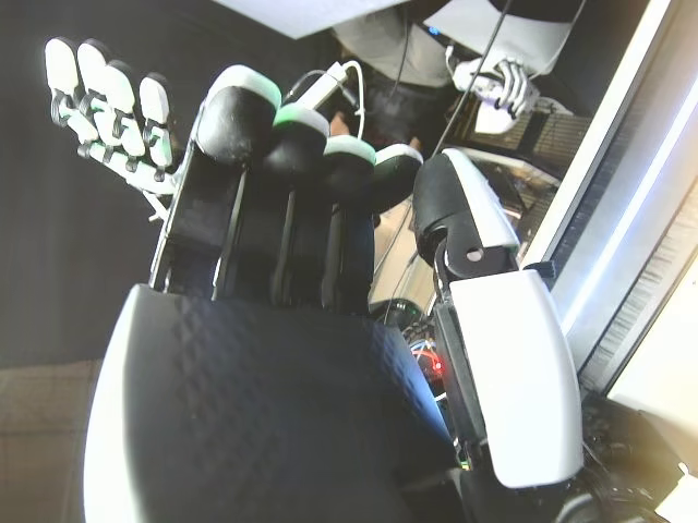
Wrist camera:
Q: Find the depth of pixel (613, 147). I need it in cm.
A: Somewhere near 41.4 centimeters.
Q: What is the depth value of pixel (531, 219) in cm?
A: Looks like 192.8 centimeters.
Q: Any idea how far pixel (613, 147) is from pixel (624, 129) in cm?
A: About 2.3 centimeters, straight-line.
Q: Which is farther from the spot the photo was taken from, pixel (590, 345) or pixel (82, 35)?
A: Pixel (82, 35), it's more distant.
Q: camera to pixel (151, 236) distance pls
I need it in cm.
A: Maybe 97.2 centimeters.
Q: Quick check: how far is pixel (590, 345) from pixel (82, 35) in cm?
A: Around 111.2 centimeters, point to point.
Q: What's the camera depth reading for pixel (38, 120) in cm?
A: Roughly 74.3 centimeters.
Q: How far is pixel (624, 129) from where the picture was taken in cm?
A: About 40.8 centimeters.
